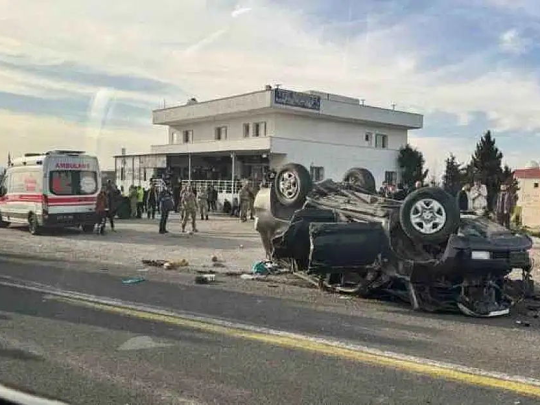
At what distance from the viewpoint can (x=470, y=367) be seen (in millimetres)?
5021

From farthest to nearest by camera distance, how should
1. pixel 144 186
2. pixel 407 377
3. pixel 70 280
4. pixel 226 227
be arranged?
pixel 144 186, pixel 226 227, pixel 70 280, pixel 407 377

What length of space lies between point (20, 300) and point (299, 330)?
12.2 ft

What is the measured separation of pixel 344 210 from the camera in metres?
8.47

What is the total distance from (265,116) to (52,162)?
76.4ft

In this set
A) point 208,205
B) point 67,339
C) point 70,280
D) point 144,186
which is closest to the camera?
point 67,339

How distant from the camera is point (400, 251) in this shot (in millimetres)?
7696

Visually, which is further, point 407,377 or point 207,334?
point 207,334

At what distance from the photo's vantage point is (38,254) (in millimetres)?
13447

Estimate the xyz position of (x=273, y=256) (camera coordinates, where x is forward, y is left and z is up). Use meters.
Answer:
(9.05, -0.05, -0.78)

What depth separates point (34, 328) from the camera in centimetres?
630

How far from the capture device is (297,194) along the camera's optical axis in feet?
30.5

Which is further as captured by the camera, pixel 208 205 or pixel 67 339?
pixel 208 205

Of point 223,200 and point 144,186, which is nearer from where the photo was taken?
point 223,200

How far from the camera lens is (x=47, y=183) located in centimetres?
1767

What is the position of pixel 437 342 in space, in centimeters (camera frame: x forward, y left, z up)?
(588, -159, -133)

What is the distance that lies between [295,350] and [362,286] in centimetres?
287

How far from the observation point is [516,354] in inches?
215

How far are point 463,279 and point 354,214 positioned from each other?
170 centimetres

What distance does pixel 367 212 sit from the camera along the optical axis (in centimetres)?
824

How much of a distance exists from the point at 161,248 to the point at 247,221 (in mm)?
10784

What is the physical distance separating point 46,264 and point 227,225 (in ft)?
40.1

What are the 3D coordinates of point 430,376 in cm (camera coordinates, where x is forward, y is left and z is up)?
(473, -122, -133)
